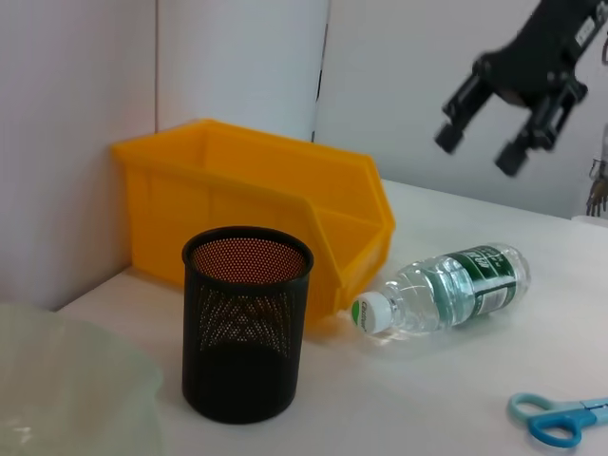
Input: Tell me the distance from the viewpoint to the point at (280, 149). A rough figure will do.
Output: 56 cm
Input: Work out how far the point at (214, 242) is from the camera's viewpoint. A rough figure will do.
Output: 39 cm
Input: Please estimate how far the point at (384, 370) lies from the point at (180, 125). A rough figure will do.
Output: 30 cm
